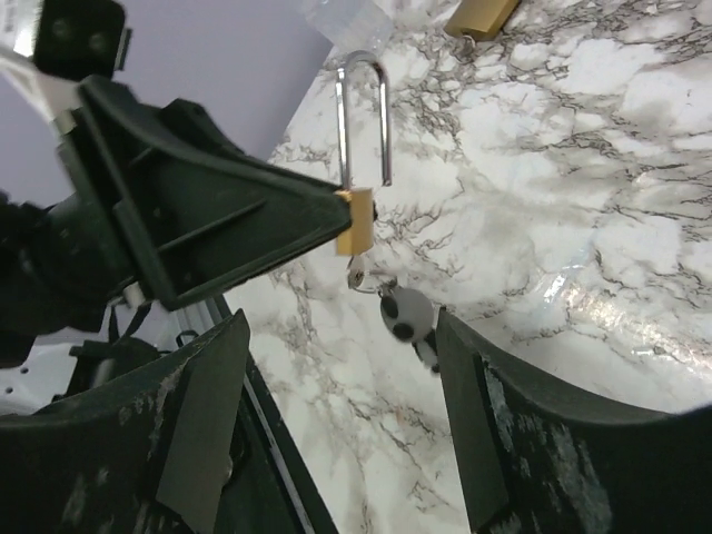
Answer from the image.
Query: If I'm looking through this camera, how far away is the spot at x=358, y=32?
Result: 50.3 centimetres
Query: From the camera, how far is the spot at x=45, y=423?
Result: 6.2 centimetres
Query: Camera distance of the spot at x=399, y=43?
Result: 49.3 centimetres
